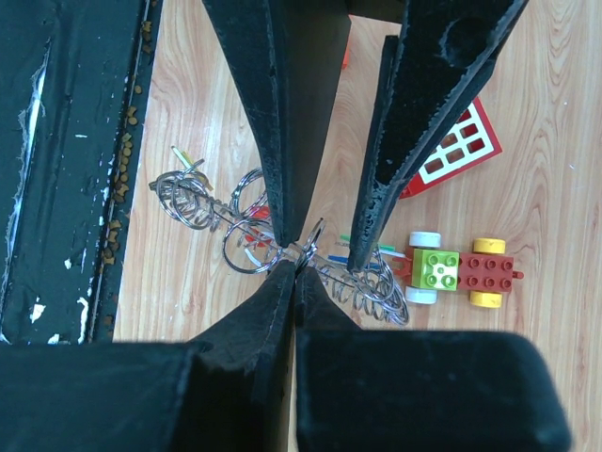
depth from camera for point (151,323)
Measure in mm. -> 340 mm.
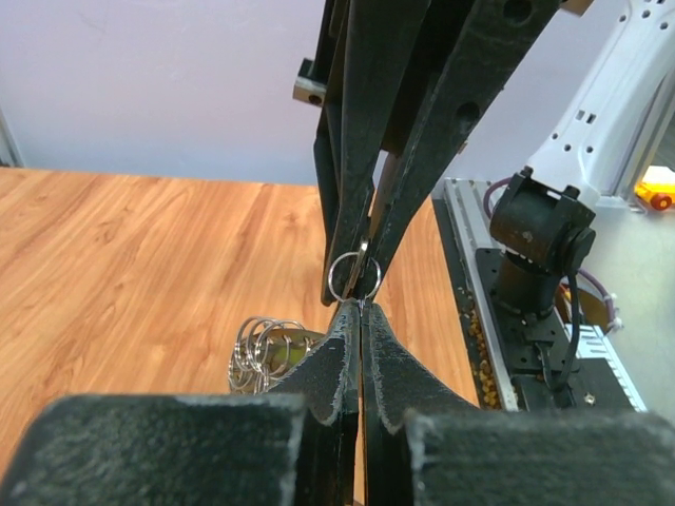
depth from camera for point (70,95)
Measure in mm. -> 723 mm.
